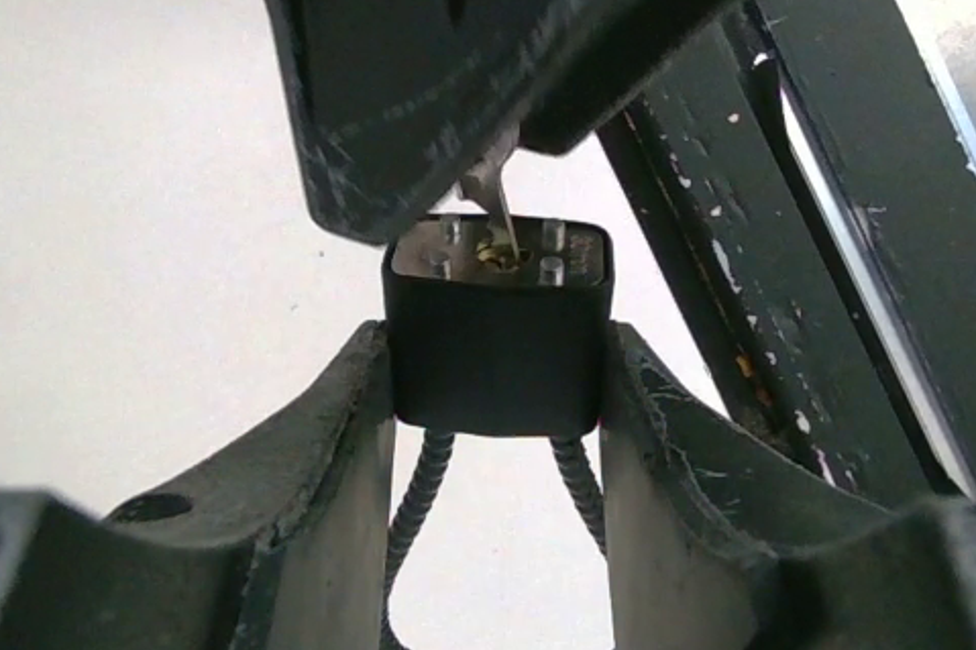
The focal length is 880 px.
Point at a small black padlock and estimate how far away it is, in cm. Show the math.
Pixel: (496, 316)
Opposite edges: (385, 321), (607, 330)
Apparent size = sqrt((607 - 385)**2 + (330 - 321)**2) = 222 px
True size ~ 3.3 cm
Distance = focal length * true size / apparent size = 880 * 3.3 / 222 = 13.1 cm
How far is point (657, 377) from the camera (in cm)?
11.7
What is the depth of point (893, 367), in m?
0.369
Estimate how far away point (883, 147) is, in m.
0.365
